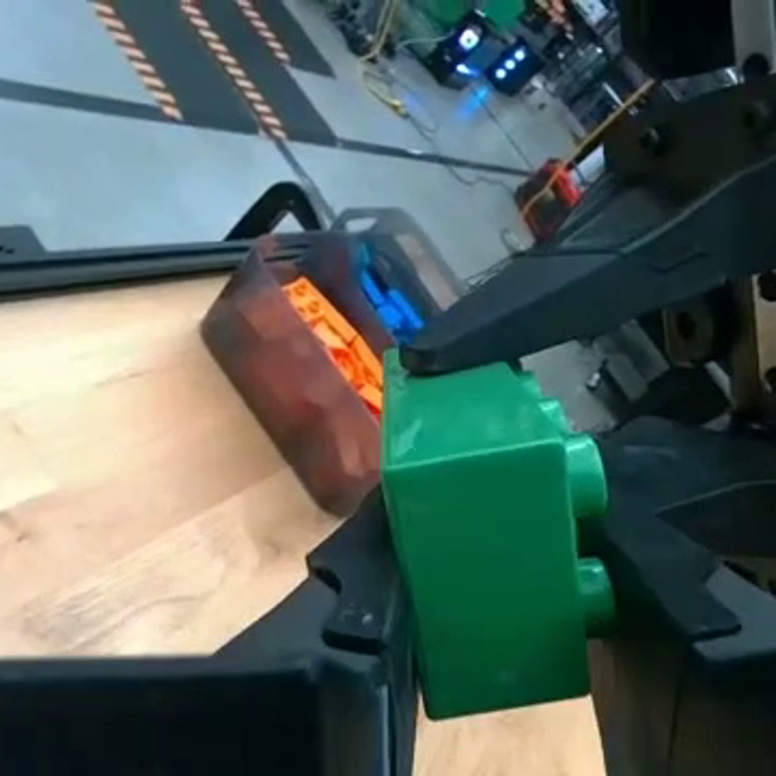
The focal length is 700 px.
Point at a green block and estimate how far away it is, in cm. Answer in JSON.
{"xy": [492, 477], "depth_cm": 7.5}
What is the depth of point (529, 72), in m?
5.223
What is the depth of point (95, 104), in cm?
193.1
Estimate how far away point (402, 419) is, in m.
0.089
